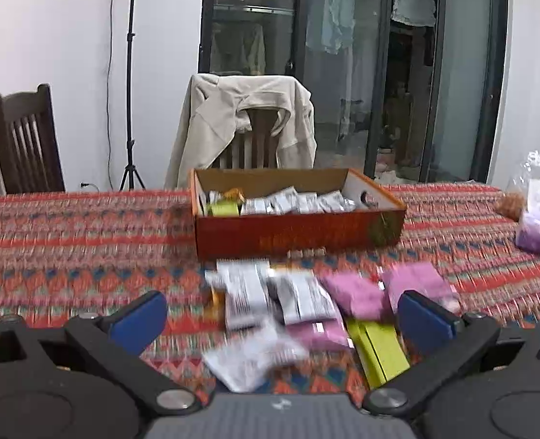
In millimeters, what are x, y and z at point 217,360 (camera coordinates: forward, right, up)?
(319, -49, -132)

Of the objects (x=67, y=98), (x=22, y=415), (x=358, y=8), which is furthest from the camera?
(x=358, y=8)

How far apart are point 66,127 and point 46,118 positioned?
24.4 centimetres

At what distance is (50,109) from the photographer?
1006mm

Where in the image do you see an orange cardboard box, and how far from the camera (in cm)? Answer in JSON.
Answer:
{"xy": [300, 233], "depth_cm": 51.3}

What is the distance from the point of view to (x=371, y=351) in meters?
0.321

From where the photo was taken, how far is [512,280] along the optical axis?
463 mm

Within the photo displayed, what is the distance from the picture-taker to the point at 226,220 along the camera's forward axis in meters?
0.478

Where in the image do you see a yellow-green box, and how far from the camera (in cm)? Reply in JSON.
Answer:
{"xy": [379, 347], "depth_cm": 32.3}

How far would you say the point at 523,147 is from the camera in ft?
7.607

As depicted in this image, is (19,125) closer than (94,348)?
No

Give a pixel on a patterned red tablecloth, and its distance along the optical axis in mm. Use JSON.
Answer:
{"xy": [68, 241], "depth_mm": 511}

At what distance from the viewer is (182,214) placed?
63.8 centimetres

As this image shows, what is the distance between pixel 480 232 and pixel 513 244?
7.2cm

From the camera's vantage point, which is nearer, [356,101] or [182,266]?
[182,266]

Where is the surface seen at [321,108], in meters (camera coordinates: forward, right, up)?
(2.264, 0.330, 0.717)

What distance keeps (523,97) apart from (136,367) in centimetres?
310.9

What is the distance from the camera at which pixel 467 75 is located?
2.274 metres

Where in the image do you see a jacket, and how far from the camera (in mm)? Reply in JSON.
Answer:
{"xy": [246, 123], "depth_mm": 1365}

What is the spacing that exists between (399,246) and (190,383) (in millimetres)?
401

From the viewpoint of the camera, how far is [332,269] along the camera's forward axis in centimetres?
49.5

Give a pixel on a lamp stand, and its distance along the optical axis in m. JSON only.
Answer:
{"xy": [129, 50], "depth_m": 1.561}
